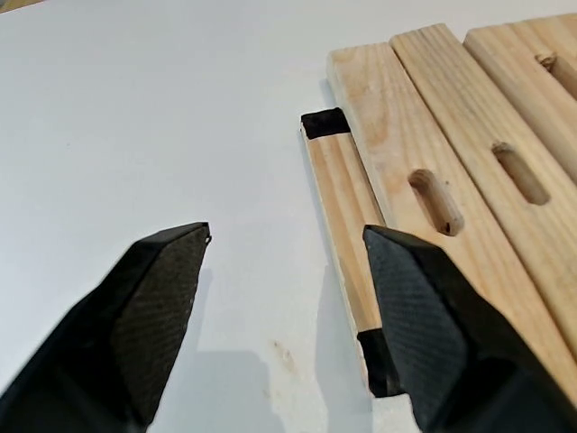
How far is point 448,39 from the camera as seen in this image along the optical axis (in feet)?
0.520

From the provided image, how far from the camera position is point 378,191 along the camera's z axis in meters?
0.123

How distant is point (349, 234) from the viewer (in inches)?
4.80

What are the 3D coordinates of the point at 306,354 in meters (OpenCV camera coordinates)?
(0.008, 0.054, 0.112)

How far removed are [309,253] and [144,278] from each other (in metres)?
0.084

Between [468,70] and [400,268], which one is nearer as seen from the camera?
[400,268]

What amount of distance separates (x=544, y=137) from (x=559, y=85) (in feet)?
0.109

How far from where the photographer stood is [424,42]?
16.0 cm

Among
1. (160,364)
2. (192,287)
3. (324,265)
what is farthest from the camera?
(324,265)

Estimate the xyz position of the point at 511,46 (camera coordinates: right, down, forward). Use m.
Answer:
(0.121, -0.095, 0.145)

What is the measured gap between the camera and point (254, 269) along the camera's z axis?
13.2cm

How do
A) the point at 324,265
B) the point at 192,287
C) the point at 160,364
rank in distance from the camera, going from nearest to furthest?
the point at 160,364
the point at 192,287
the point at 324,265

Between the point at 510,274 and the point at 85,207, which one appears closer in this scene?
the point at 510,274

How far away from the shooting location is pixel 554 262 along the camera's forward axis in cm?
9.9

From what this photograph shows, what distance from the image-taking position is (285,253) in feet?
0.441

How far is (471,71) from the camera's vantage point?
0.476 ft

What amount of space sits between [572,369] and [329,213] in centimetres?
9.8

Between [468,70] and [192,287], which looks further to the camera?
[468,70]

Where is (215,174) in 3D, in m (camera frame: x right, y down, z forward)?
(-0.042, -0.029, 0.163)

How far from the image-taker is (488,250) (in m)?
0.104

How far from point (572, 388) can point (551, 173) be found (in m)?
0.080

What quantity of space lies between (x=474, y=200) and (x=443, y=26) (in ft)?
0.397

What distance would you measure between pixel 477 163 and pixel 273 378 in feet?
0.412
